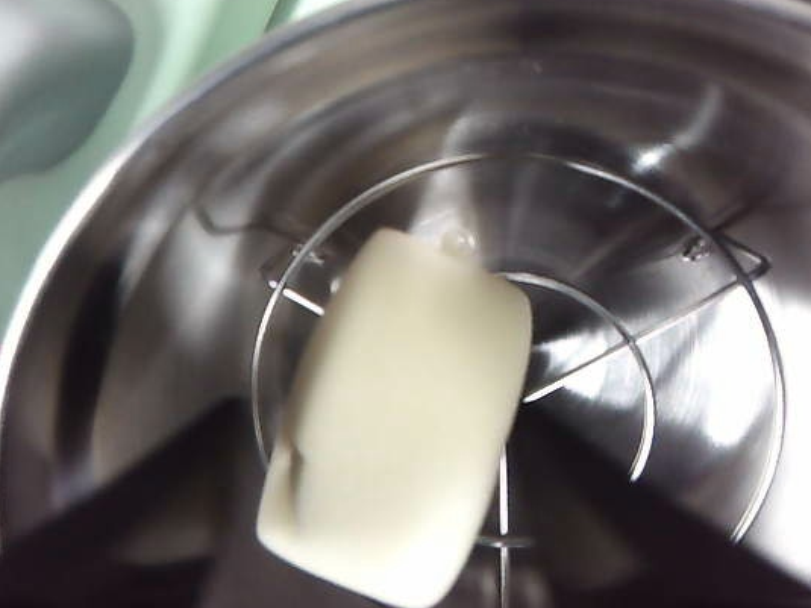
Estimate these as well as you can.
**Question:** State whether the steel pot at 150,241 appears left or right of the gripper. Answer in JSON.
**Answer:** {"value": "left"}

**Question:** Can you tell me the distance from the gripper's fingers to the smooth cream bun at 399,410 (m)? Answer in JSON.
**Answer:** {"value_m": 0.020}

